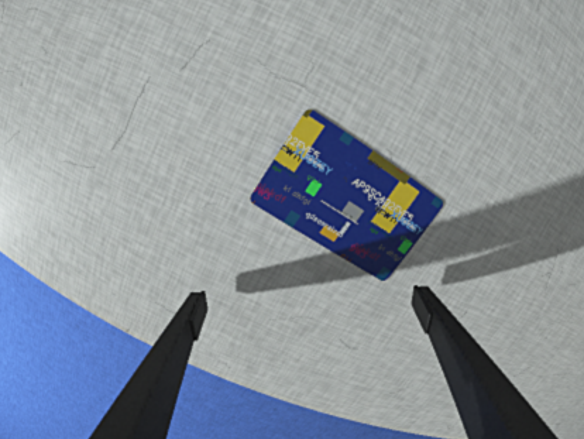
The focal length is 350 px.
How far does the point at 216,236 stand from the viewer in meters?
0.18

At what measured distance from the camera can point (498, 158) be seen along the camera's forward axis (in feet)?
0.54

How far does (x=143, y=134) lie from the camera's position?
0.534ft

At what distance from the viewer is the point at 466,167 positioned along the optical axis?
16.6 cm

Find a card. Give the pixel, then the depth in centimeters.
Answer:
(346, 196), 17.1 centimeters

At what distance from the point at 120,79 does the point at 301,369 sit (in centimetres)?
19.5

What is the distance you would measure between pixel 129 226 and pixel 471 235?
0.617 ft

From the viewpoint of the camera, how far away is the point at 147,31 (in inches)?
5.72

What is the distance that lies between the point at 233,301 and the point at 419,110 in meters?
0.14

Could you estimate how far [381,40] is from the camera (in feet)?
0.48

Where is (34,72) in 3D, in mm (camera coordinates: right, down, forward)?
(-147, -79, 150)

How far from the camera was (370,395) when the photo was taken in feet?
0.72

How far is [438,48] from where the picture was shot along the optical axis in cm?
14.7

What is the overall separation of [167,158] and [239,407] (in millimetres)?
1198

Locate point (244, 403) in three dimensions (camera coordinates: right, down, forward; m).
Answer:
(-0.163, 0.646, 1.122)
